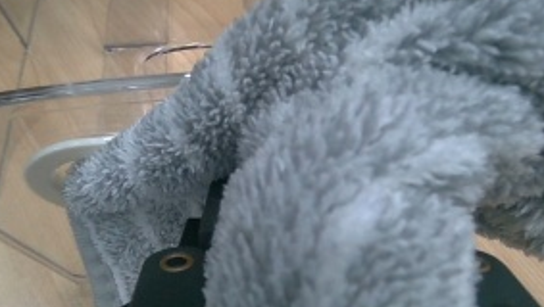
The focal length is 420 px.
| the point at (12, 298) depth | 19.8 cm |
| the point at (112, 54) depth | 27.9 cm |
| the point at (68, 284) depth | 20.3 cm |
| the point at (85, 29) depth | 28.9 cm |
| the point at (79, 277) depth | 20.5 cm |
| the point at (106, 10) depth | 29.9 cm |
